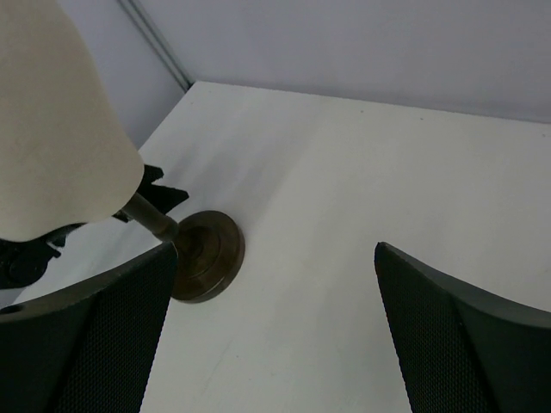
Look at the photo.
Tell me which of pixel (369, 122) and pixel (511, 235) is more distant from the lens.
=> Pixel (369, 122).
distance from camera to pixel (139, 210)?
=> 42.3 cm.
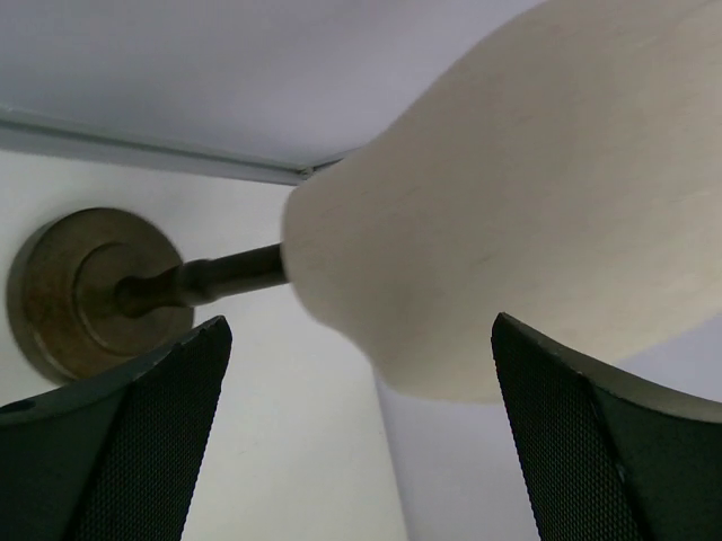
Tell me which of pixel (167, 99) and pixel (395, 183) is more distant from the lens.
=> Pixel (167, 99).
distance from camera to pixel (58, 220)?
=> 34.0 cm.
